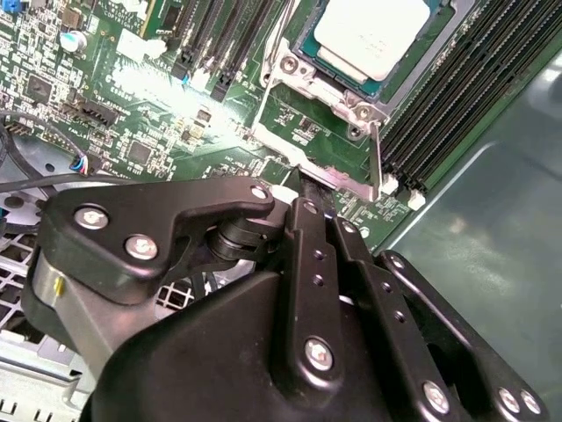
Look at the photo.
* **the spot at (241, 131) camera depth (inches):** 8
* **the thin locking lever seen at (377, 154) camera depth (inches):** 7
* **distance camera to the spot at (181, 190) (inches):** 4
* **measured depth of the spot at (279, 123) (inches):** 8
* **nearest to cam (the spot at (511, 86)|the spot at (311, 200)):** spot at (311, 200)
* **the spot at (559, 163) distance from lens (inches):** 6
